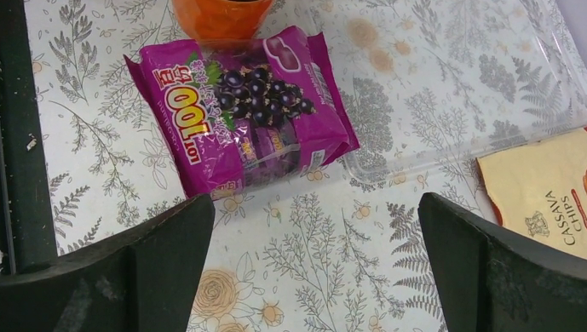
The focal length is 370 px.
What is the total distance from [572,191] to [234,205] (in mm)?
399

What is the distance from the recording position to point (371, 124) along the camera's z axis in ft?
1.331

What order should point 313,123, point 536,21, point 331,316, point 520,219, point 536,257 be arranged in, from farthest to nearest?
point 536,21 → point 520,219 → point 331,316 → point 313,123 → point 536,257

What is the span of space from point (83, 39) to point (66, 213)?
162mm

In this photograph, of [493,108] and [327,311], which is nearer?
[327,311]

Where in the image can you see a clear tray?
(464, 58)

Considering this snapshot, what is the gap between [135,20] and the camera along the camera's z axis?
36.8cm

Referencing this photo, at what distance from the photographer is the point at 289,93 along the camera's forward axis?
304 millimetres

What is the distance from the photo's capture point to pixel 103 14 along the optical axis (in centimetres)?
36.2

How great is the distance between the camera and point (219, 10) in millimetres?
283

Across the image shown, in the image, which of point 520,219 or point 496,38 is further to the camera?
point 496,38

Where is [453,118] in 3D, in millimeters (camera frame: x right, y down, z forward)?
(196, -58, 437)

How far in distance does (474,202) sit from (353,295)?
7.25 inches

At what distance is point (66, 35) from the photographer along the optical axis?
34.9cm

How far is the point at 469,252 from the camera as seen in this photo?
99mm

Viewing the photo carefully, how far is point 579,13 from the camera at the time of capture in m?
0.524

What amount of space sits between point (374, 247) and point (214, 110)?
20.8 centimetres

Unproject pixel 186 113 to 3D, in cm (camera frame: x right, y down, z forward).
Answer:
(-8.1, -4.0, 28.6)
